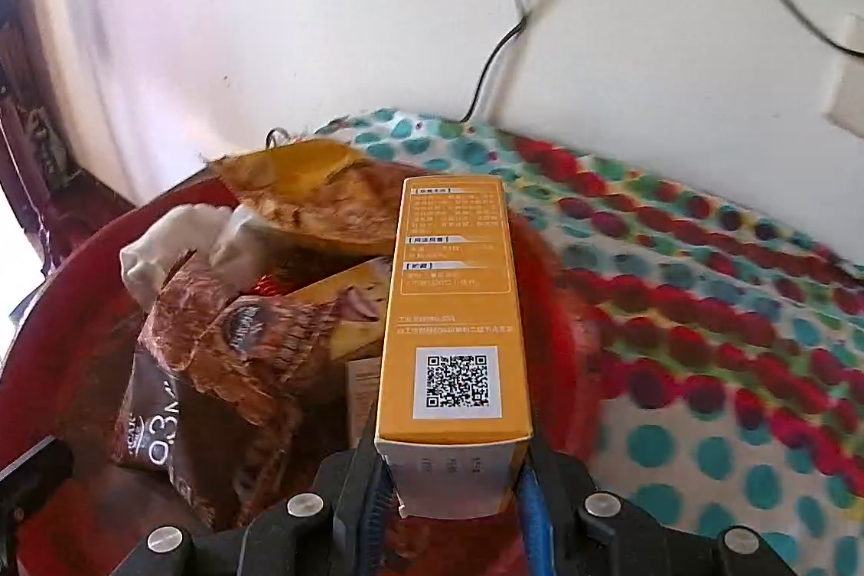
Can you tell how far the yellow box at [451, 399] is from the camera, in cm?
9 centimetres
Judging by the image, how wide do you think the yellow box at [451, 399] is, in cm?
3 centimetres
